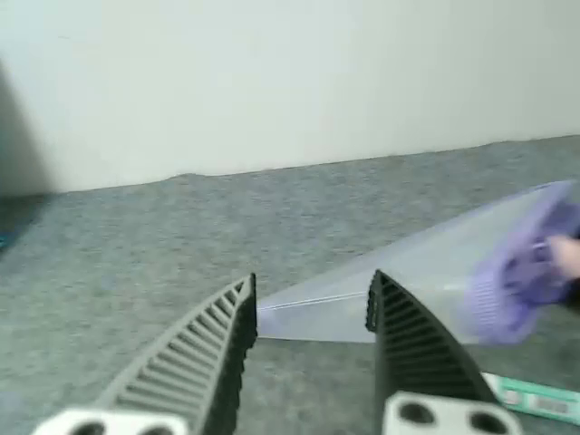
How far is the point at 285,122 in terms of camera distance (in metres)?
0.506

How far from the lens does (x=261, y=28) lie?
442mm

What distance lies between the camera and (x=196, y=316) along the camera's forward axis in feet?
0.350

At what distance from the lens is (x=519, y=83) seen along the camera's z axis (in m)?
0.511

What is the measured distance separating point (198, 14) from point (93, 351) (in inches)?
13.37

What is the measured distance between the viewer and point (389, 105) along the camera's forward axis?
1.665ft

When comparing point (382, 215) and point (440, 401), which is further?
point (382, 215)

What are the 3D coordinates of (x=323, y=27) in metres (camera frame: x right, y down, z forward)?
(0.038, -0.207, 0.448)

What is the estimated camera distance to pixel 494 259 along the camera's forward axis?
6.30 inches

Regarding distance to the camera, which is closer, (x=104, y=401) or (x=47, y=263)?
(x=104, y=401)

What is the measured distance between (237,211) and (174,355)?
1.241ft

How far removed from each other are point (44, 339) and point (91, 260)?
0.312ft

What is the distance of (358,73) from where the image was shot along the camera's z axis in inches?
18.93

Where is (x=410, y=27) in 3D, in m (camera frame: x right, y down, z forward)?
(0.137, -0.212, 0.458)

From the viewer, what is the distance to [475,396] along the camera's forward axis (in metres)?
0.077

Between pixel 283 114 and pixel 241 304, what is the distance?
1.362 ft

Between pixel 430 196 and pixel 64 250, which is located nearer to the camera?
pixel 64 250
